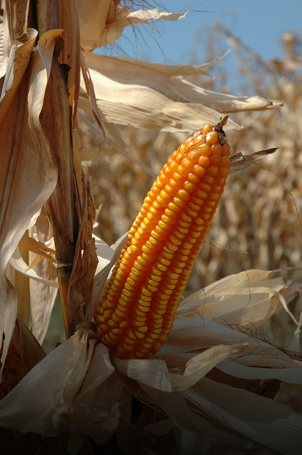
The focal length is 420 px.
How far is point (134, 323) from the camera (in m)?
0.295
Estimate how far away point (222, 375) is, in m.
0.326
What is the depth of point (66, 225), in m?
0.307
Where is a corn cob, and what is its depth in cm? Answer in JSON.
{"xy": [163, 246], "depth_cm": 28.4}
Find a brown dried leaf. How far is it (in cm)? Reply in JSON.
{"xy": [82, 261], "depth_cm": 30.4}
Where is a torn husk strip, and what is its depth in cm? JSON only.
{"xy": [248, 159], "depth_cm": 31.3}
